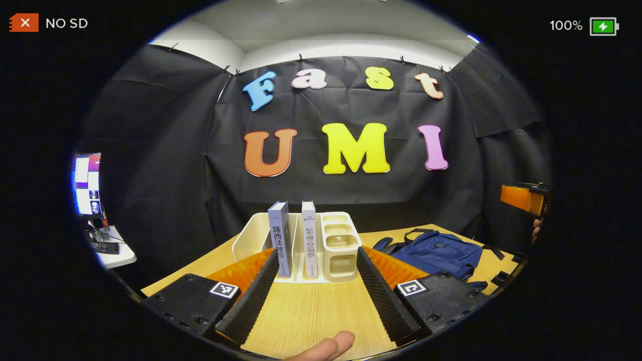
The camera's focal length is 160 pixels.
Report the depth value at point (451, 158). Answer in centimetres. approx. 63.4 centimeters
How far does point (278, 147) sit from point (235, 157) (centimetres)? approx. 26.3 centimeters
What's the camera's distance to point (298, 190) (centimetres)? approx. 78.6 centimeters
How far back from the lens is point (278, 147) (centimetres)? approx. 80.6 centimeters
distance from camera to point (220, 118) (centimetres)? approx. 79.3 centimeters
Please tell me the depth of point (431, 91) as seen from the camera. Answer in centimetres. approx. 63.7 centimeters
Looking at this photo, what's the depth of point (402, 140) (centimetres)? approx. 71.9 centimeters
